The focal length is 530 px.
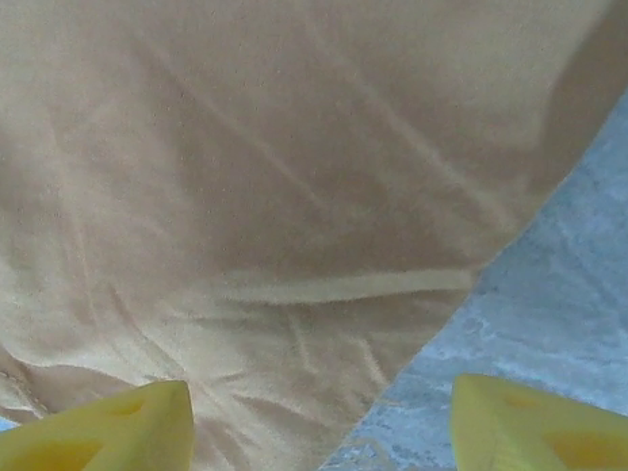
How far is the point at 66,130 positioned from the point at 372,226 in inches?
2.91

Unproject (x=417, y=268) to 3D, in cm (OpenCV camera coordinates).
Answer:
(2.2, 0.7, 11.1)

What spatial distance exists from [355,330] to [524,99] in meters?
0.060

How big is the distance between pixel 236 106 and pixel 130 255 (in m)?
0.047

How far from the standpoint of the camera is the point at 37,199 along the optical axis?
13.0cm

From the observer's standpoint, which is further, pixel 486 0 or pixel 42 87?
pixel 42 87

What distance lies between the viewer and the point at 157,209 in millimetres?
123

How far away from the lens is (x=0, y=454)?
0.226 ft

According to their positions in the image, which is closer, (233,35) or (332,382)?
(233,35)

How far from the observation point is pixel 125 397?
8.5 centimetres

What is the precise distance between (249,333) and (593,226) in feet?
0.254

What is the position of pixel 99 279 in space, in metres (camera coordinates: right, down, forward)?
(-0.054, 0.011, 0.134)

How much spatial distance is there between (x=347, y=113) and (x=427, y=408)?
0.233ft

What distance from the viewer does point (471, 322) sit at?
115 mm

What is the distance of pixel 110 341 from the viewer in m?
0.139

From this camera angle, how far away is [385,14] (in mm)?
96

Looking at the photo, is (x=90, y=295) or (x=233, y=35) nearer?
(x=233, y=35)

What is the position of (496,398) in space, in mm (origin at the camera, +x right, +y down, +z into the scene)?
(28, 25, 81)

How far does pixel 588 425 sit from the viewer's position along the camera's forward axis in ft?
0.240

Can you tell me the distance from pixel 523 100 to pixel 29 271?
0.407ft

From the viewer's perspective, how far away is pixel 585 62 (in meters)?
0.092
